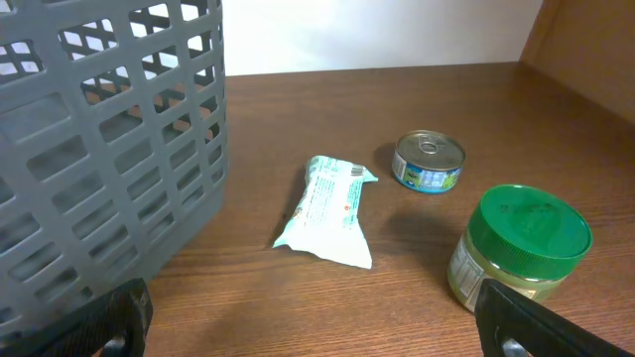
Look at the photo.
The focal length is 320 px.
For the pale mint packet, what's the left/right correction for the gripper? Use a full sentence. Laterally, the pale mint packet lies away from the gripper tips by 6 mm right.
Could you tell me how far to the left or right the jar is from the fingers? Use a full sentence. The left/right displacement of the jar relative to the tool tip is 129 mm right.
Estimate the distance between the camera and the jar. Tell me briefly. The jar sits 196 mm from the camera.
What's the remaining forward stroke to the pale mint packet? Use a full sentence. The approach depth from the fingertips to the pale mint packet is about 155 mm.
